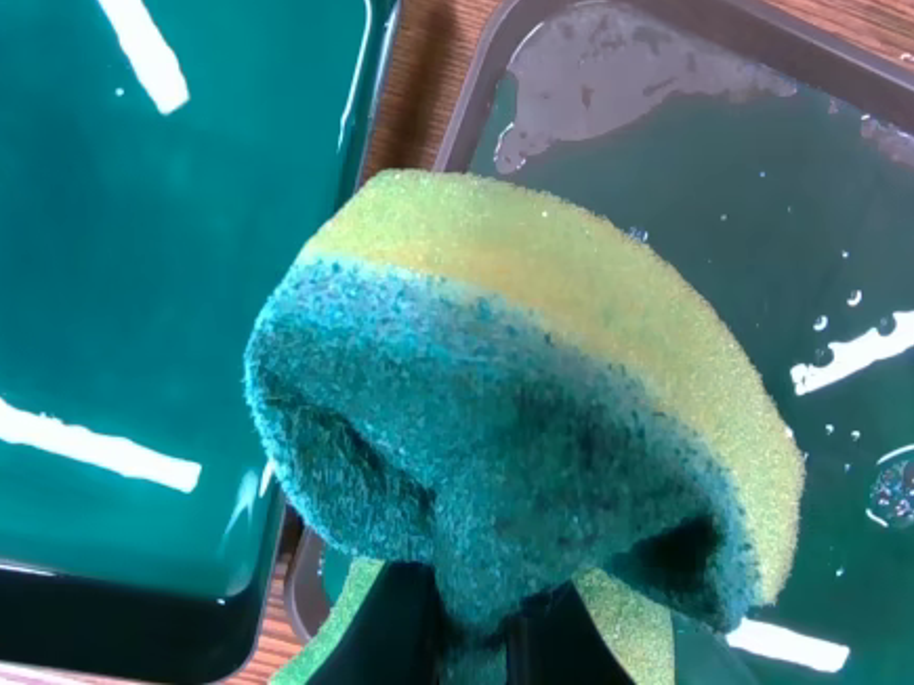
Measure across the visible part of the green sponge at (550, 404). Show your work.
True size ≈ 4.3 cm
Opposite edges: (436, 577), (651, 252)
Size in pixels = √((651 - 436)² + (577 - 252)²) = 390 px
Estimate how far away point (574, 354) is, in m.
0.064
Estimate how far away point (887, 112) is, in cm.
24.7
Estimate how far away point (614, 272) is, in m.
0.073
